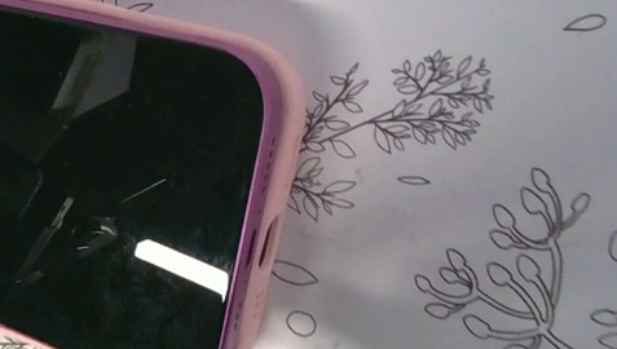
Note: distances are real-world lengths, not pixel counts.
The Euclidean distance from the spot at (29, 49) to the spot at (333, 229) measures 7.3 cm.
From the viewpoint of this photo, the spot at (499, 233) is 10.8 cm away.
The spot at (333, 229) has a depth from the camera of 11.4 cm.
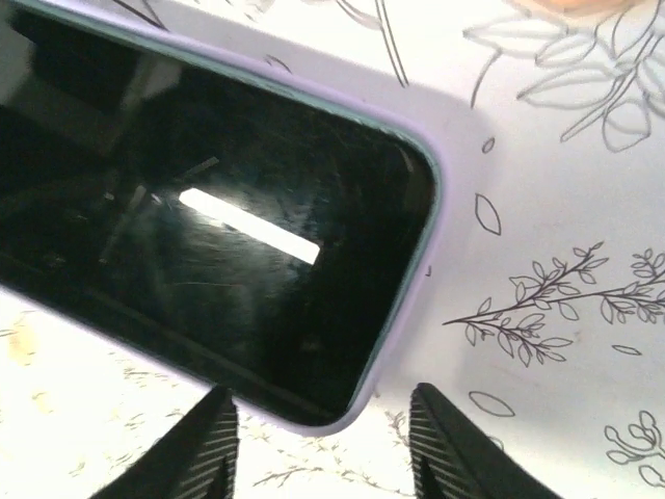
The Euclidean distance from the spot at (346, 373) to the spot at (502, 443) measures 4.1 cm.
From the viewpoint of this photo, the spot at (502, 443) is 10.8 cm away.
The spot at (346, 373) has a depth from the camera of 11.2 cm.
